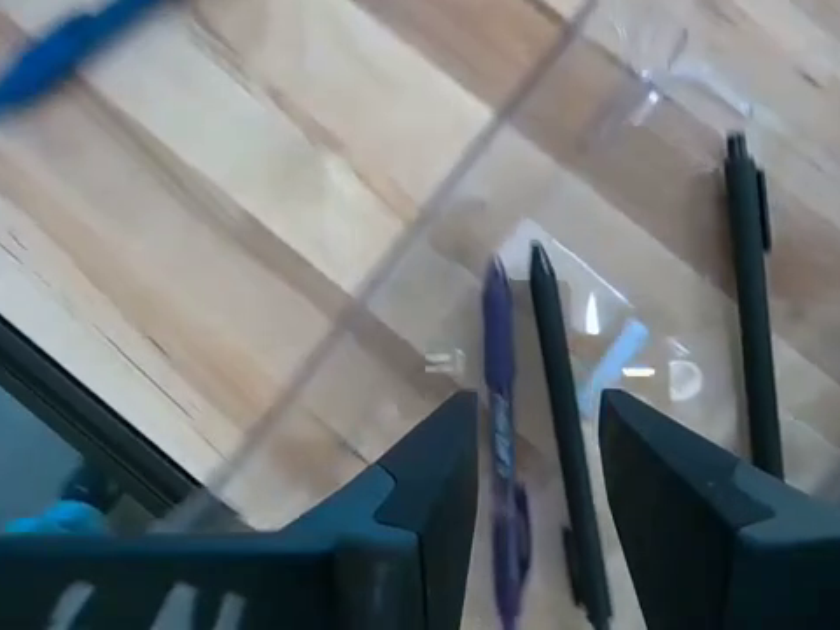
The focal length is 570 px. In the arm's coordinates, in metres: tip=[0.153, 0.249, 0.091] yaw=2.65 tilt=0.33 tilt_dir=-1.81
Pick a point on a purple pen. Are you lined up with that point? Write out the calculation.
Purple pen: pixel (496, 378)
Spot straight below the gripper: (545, 359)
Offset right in the image ≈ -0.017 m
Offset up in the image ≈ -0.007 m
Image right, in the arm's axes = (cos(yaw), sin(yaw)) = (cos(2.65), sin(2.65)) = (-0.882, 0.472)
Image up, in the arm's axes = (-sin(yaw), cos(yaw)) = (-0.472, -0.882)
Move = offset right × image right + offset up × image up = -0.017 × (-0.882, 0.472) + (-0.007) × (-0.472, -0.882) = (0.018, -0.002) m
Goal = tip + move = (0.153, 0.249) + (0.018, -0.002) = (0.171, 0.247) m
Distance to move = √(0.018² + (-0.002)²) = 0.018 m
Lined up (within 0.02 m)? 0.018 < 0.02, so yes
